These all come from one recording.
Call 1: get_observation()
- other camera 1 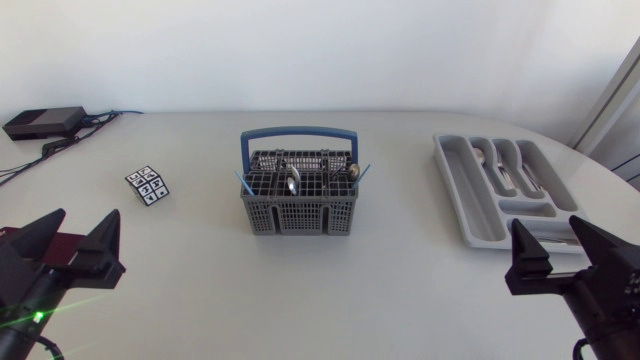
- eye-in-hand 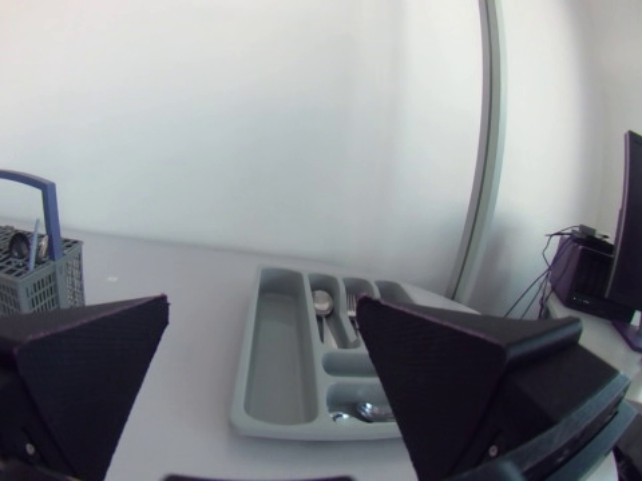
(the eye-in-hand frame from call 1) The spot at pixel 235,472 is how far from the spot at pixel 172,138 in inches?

29.2

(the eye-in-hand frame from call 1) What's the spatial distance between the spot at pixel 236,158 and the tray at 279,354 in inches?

20.8

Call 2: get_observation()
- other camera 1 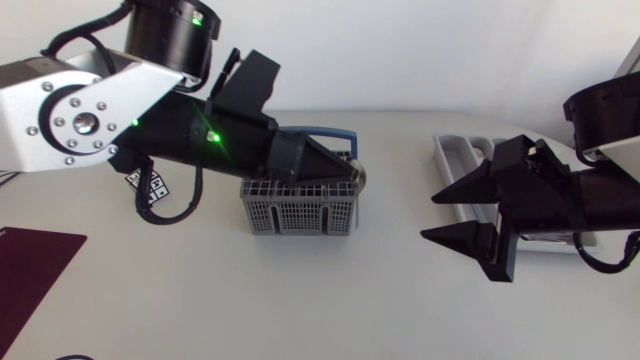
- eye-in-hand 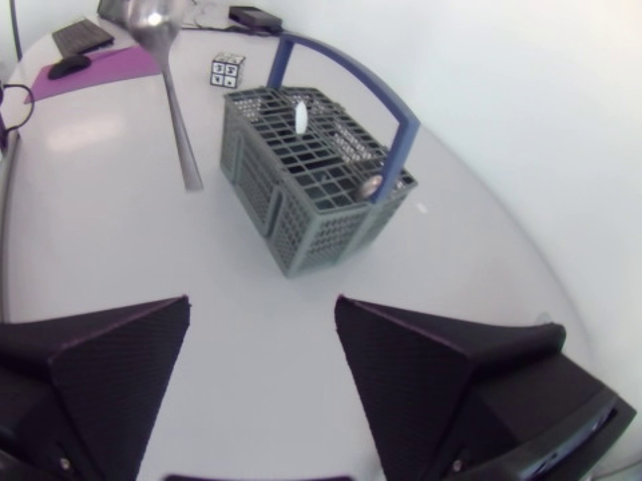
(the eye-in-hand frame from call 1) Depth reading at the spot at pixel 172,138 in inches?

26.8

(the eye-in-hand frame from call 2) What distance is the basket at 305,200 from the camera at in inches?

10.3

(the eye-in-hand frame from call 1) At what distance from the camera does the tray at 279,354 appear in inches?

15.5

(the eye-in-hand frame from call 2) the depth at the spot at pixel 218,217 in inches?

14.5

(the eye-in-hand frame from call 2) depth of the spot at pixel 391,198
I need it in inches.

11.8

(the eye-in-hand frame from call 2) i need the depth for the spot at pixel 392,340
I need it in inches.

3.0

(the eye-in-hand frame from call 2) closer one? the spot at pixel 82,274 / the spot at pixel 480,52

spot at pixel 82,274

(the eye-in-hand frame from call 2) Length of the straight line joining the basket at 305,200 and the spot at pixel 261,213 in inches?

4.1

